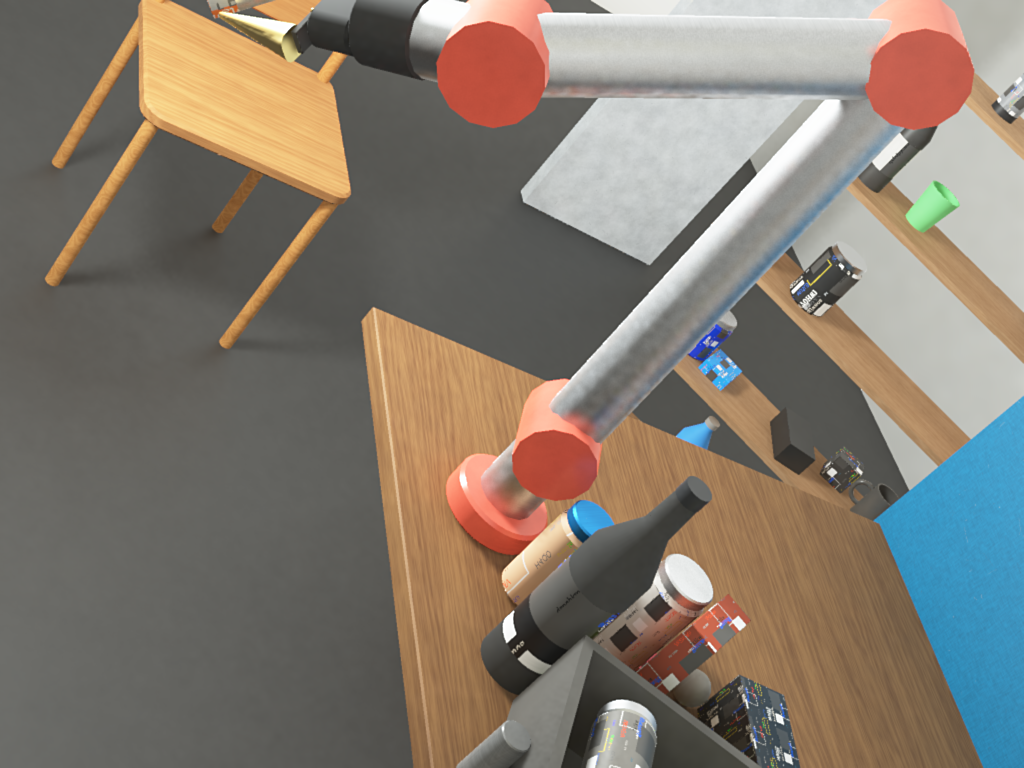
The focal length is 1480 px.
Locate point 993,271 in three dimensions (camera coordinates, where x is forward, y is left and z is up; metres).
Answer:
(4.734, -1.544, 0.361)

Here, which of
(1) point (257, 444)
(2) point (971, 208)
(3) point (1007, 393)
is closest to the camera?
(1) point (257, 444)

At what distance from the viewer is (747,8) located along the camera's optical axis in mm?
4049

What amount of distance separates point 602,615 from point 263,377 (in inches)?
70.74

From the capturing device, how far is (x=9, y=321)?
2.748 meters

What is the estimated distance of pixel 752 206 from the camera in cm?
140.3

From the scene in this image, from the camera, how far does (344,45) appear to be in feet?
4.286

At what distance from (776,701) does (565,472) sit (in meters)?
0.358

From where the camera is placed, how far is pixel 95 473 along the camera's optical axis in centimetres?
262.6

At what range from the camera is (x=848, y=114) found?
133.5 centimetres

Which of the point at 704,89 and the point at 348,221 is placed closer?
the point at 704,89

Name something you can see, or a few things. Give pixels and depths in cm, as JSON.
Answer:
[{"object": "jar", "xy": [621, 737], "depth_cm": 135.3}, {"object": "bottle", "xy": [587, 590], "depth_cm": 141.3}]

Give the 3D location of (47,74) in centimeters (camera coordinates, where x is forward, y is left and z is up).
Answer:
(335.0, 105.4, 70.2)

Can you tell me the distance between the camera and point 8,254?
112.95 inches

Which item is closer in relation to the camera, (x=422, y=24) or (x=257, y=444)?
(x=422, y=24)

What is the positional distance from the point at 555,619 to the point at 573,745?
14.3 centimetres

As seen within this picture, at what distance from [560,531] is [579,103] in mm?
3847

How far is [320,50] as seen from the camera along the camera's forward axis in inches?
167.66
